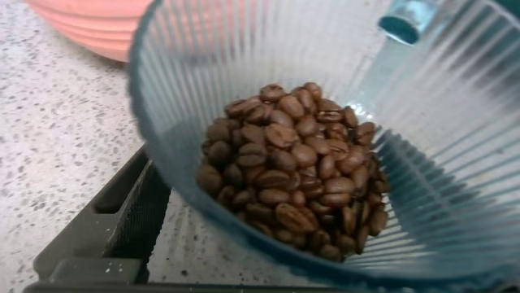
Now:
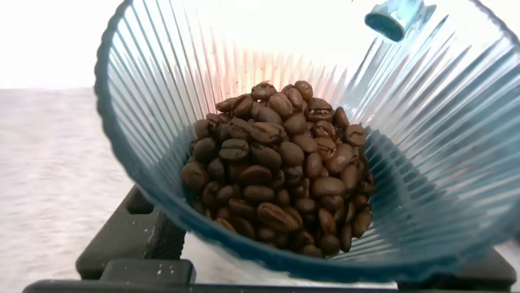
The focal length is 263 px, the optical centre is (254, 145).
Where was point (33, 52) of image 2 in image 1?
out of view
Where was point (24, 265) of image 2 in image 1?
out of view
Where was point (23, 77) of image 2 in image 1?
out of view
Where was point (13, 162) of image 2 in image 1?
out of view
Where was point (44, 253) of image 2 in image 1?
out of view
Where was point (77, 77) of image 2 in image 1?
out of view
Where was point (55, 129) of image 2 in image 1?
out of view
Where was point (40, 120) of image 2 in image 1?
out of view
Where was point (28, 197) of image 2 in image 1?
out of view
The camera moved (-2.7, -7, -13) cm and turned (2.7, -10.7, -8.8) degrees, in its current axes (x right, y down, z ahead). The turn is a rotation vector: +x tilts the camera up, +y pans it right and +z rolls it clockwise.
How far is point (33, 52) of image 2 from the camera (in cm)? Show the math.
Same point in image 1: out of view, so can't triangulate
Depth by eye ≈ 34.1 cm
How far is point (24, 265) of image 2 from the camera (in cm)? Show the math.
Same point in image 1: out of view, so can't triangulate
Depth by eye ≈ 26.3 cm
